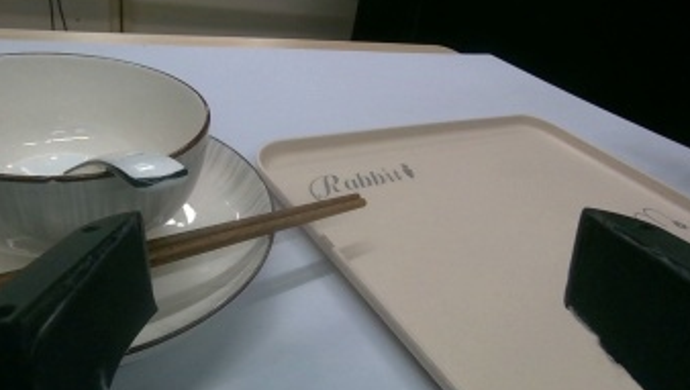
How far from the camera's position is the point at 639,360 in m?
0.077

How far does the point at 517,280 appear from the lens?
0.277 m

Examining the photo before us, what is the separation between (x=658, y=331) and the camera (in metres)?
0.073

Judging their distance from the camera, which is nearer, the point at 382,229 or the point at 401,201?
the point at 382,229

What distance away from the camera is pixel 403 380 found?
198 millimetres

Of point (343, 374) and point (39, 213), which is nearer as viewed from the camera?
point (39, 213)

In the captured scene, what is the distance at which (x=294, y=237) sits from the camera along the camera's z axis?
257mm

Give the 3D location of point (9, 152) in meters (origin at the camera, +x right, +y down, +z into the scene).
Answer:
(-0.160, -0.020, 0.199)

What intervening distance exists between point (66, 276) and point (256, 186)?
0.579ft

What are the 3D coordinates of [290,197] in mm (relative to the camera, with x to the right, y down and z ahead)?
(-35, 1, 284)

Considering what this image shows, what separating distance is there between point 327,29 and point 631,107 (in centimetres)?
133.8

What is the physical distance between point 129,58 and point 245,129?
0.512 ft

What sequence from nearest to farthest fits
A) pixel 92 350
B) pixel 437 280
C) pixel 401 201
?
pixel 92 350, pixel 437 280, pixel 401 201

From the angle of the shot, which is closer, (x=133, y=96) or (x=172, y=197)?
(x=172, y=197)

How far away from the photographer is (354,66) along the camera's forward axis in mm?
556

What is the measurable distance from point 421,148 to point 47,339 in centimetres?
36.1

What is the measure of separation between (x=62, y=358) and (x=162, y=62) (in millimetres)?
410

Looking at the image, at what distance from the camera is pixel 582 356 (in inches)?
9.42

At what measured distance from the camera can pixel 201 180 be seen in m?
0.253

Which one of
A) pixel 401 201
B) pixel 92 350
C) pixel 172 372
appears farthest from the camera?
pixel 401 201

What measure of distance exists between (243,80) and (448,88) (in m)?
0.273

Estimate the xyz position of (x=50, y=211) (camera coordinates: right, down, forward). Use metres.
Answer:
(-0.098, 0.005, 0.140)

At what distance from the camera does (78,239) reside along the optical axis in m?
0.074
